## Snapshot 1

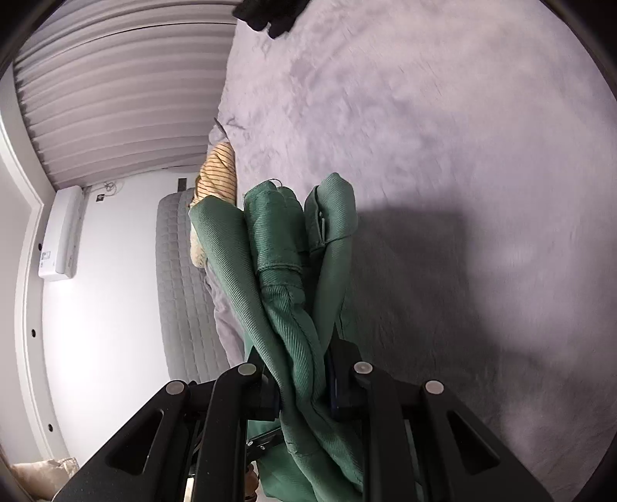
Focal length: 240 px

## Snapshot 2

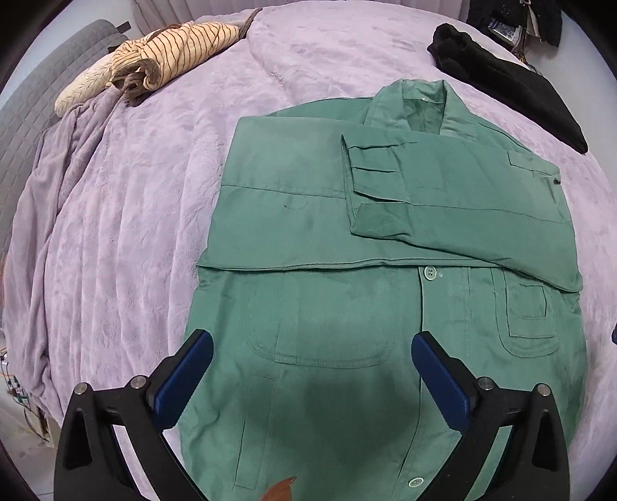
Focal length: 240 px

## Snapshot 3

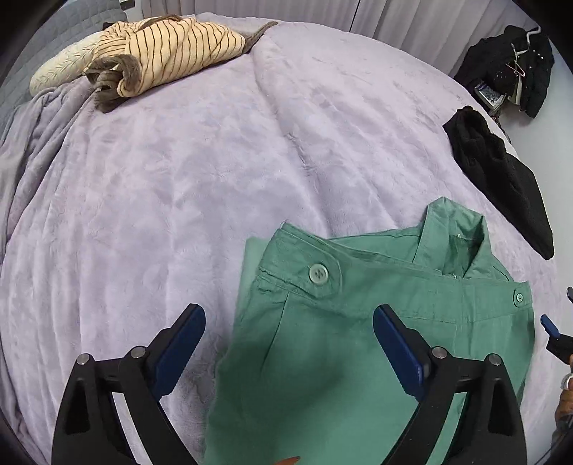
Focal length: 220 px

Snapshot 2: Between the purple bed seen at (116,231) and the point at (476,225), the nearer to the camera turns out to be the point at (476,225).
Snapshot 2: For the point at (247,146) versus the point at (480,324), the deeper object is the point at (247,146).
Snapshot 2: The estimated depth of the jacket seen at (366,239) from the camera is 23 centimeters.
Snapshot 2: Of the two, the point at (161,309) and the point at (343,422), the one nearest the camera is the point at (343,422).
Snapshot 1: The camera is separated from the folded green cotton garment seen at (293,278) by 9 centimeters.
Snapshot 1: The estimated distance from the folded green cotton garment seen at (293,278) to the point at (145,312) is 190 centimeters.
